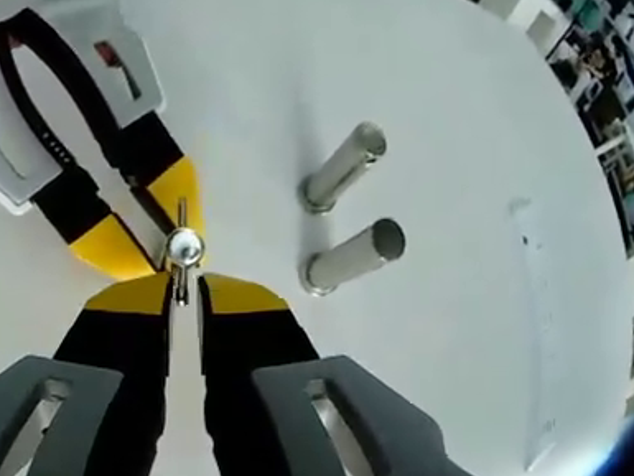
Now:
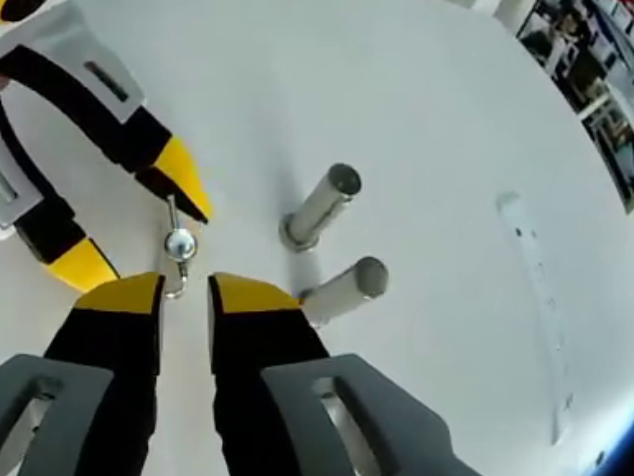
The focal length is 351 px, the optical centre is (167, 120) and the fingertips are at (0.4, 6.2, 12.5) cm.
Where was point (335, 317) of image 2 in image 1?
[344, 282]
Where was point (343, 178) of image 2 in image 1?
[369, 138]
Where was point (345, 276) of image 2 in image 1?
[359, 238]
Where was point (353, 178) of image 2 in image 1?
[378, 139]
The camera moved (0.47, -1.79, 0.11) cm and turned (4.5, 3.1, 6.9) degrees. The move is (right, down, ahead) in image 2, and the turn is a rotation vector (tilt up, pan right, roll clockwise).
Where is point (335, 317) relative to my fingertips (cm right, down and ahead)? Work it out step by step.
Same point in image 1: (344, 282)
Lens distortion: too large to triangulate
Estimated depth ~ 13.9 cm
Right of the camera ~ 8.3 cm
Down from the camera ~ 9.7 cm
Offset = (right, down, depth) - fingertips = (8.3, 9.7, 13.9) - (0.4, 6.2, 12.5) = (7.9, 3.5, 1.4) cm
Between the fingers? no
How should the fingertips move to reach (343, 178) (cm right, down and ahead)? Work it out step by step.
Same point in image 1: (369, 138)
Lens distortion: too large to triangulate
Estimated depth ~ 15.1 cm
Right of the camera ~ 8.4 cm
Down from the camera ~ 2.8 cm
Offset = (right, down, depth) - fingertips = (8.4, 2.8, 15.1) - (0.4, 6.2, 12.5) = (8.0, -3.4, 2.6) cm
Between the fingers? no
